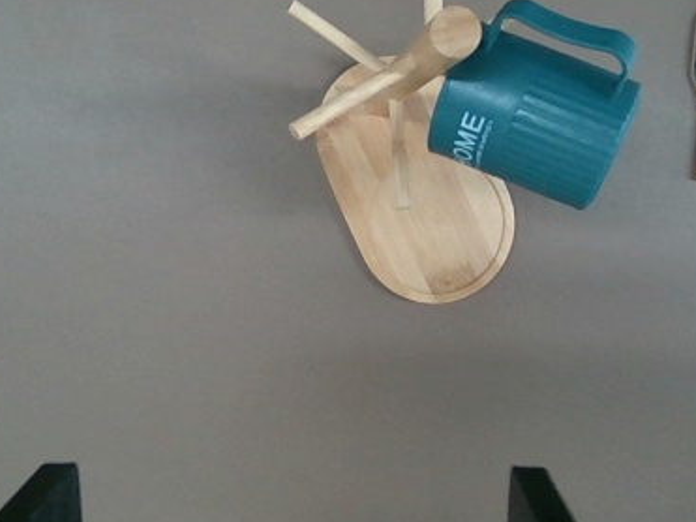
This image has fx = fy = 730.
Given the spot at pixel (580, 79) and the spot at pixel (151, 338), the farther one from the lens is the spot at pixel (151, 338).
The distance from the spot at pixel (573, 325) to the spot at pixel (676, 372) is 110 mm.
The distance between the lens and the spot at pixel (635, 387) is 672 mm.
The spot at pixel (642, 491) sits 683 mm from the camera.
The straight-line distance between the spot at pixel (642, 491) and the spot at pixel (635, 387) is 99 mm.
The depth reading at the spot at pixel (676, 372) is 675 mm.
